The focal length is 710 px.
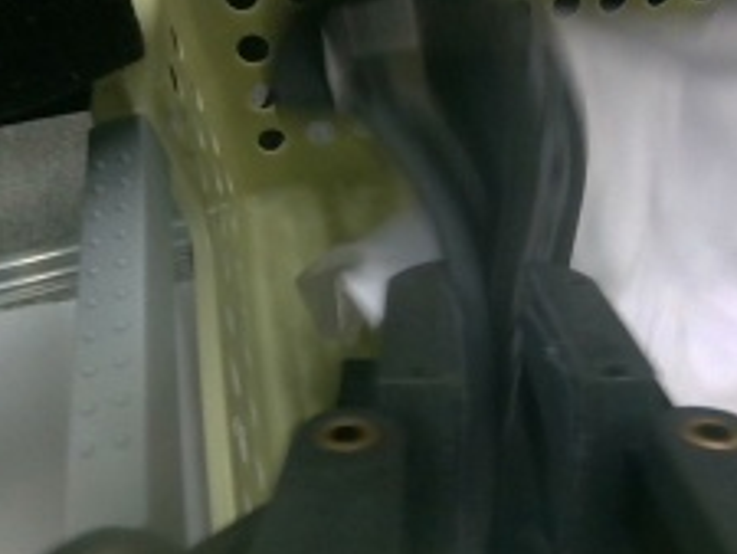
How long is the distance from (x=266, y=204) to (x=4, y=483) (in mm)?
103

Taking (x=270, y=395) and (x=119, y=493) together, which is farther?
(x=270, y=395)

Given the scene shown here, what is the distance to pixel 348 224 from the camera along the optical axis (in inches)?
8.70

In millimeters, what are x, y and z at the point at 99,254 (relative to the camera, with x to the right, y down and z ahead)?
(-42, -4, 114)

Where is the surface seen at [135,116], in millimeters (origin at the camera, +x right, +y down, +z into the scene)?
(-43, -30, 135)

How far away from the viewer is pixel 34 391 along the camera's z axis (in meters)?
0.20

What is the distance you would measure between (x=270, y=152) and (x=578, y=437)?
165 millimetres

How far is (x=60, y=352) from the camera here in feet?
0.67

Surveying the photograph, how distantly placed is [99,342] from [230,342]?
56mm

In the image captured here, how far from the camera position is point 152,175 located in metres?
0.13

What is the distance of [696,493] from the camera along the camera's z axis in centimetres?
5.8

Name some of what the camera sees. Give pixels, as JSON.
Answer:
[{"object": "basket", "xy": [204, 99]}]

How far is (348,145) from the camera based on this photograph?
224mm

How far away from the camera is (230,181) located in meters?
0.22

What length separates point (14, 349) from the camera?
20.5 centimetres

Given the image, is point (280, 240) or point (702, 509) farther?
point (280, 240)

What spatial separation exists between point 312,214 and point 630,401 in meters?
0.16
